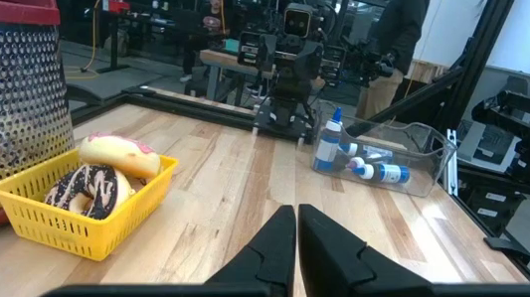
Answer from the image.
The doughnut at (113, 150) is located 0.272 m from the end effector's fingertips.
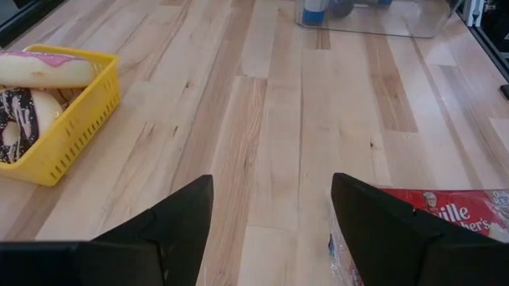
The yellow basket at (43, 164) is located 0.229 m from the end effector's fingertips.
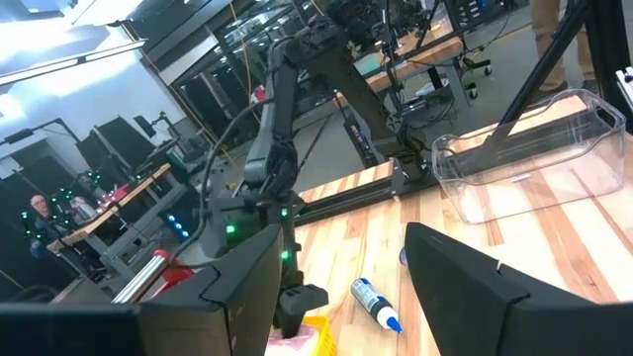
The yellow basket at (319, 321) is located 0.413 m from the end effector's fingertips.
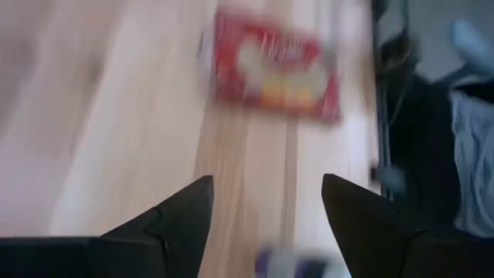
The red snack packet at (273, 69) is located 0.205 m from the end effector's fingertips.
